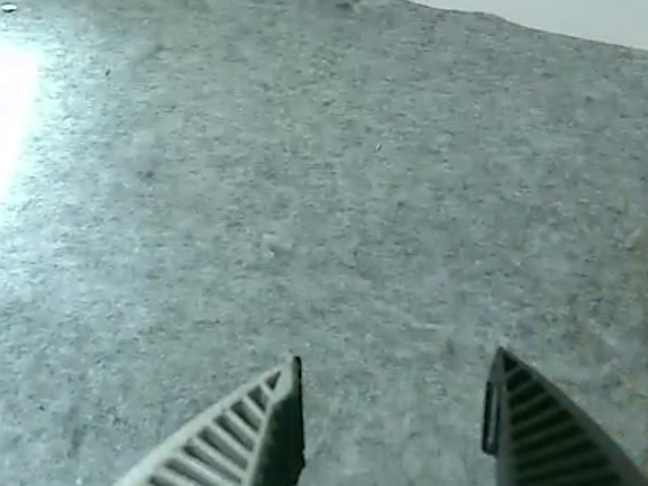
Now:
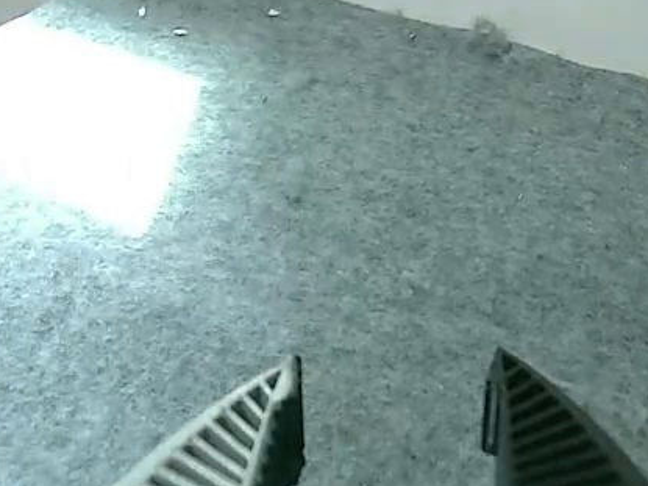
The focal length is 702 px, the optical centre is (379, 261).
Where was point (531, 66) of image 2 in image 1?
[383, 13]
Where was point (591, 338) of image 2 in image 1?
[453, 278]
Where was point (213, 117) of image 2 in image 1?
[52, 96]
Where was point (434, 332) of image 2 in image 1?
[299, 291]
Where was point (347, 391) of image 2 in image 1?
[212, 363]
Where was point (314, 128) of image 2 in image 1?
[163, 98]
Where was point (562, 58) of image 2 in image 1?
[413, 2]
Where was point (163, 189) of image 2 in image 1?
[3, 179]
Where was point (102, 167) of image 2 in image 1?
out of view
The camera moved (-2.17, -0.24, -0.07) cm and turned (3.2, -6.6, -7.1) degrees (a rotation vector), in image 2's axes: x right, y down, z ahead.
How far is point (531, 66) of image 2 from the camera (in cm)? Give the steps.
Match in image 1: (383, 13)
Lens distortion: small
Corrected for the turn = (383, 13) rotated by (-3.2, 6.6, 7.1) degrees = (491, 61)
Parallax in x = 491 - 531 = -40 px
Pixels from centre = 491 - 379 = 112 px
Depth = (focal length * move right - pixels from centre * move ahead) / parallax = (702 * (-2.17) - 112 * (-0.07)) / (-40) = (-1523.34 - (-7.84)) / (-40) = -1515.5 / (-40) = 37.9 cm
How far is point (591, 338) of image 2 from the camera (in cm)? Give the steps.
Match in image 1: (453, 278)
Lens distortion: small
Corrected for the turn = (453, 278) rotated by (-3.2, 6.6, 7.1) degrees = (531, 332)
Parallax in x = 531 - 591 = -60 px
Pixels from centre = 531 - 379 = 152 px
Depth = (focal length * move right - pixels from centre * move ahead) / parallax = (702 * (-2.17) - 152 * (-0.07)) / (-60) = (-1523.34 - (-10.64)) / (-60) = -1512.7 / (-60) = 25.2 cm
